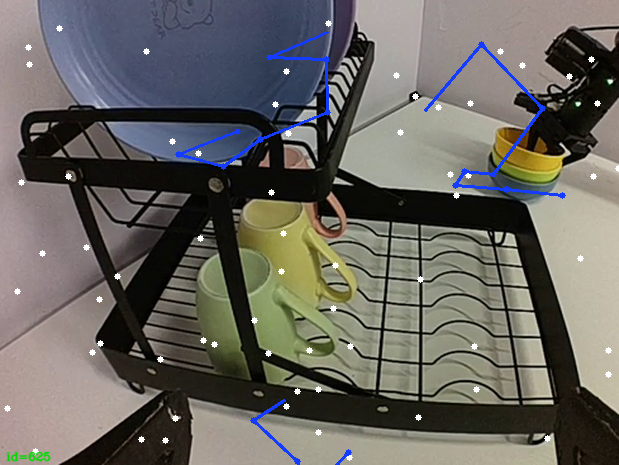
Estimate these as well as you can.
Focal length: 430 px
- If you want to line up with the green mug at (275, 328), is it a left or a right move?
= left
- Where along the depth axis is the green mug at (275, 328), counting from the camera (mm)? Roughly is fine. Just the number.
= 314
